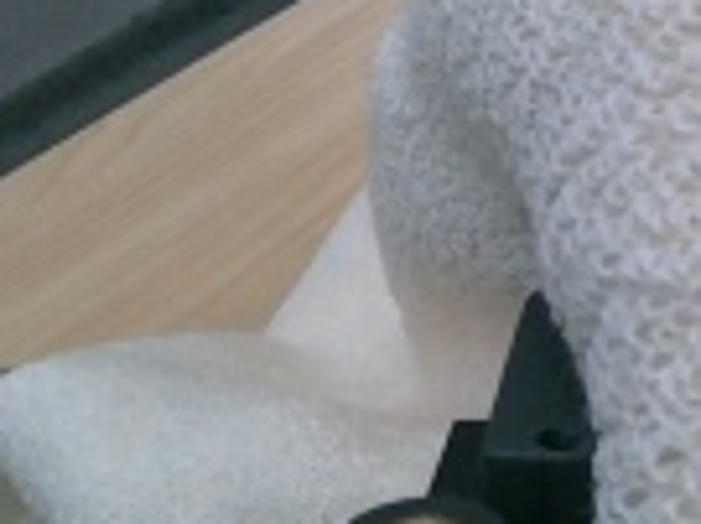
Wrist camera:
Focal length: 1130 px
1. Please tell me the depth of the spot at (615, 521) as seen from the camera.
3.0 inches
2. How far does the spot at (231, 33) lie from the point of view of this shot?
59.9 inches
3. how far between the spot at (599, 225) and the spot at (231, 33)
58.1 inches
